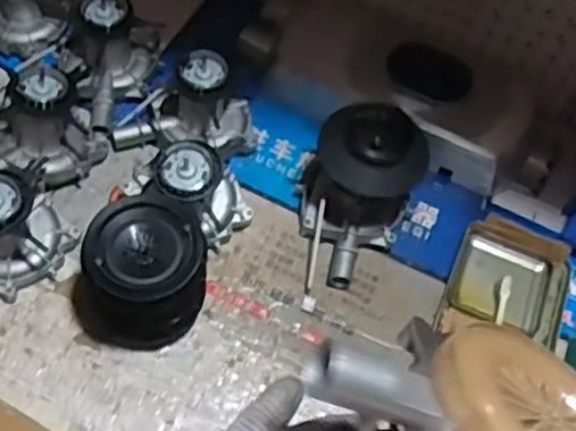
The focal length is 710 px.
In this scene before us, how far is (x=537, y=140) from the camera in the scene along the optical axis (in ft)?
2.603

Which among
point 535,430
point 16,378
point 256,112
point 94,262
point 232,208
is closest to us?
point 535,430

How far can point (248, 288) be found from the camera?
2.401 feet

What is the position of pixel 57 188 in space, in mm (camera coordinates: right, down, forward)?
(-247, -29, 749)

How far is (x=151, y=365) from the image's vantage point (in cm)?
67.8

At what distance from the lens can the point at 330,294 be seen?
29.05 inches

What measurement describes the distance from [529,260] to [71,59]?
1.841ft

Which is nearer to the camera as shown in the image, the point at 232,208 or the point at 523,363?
the point at 523,363

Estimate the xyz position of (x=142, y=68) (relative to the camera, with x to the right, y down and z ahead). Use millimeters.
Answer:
(-171, -173, 826)

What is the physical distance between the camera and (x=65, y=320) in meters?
0.697

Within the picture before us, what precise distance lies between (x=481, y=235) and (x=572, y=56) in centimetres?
22.4

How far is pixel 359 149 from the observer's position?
68.7cm

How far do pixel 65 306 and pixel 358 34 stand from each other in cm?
43.8

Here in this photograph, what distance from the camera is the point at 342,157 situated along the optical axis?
688 millimetres

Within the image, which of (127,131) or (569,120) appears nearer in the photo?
(127,131)

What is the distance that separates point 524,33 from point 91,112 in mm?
492

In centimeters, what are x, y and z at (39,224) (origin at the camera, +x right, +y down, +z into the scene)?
(-25.1, 0.9, 70.5)

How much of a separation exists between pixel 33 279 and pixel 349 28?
0.442 meters

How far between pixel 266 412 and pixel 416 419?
0.276 ft

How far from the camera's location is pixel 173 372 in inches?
26.69

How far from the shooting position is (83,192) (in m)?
0.769

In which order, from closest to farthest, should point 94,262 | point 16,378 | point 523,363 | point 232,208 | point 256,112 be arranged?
point 523,363, point 94,262, point 16,378, point 232,208, point 256,112

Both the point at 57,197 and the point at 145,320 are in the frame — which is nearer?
the point at 145,320
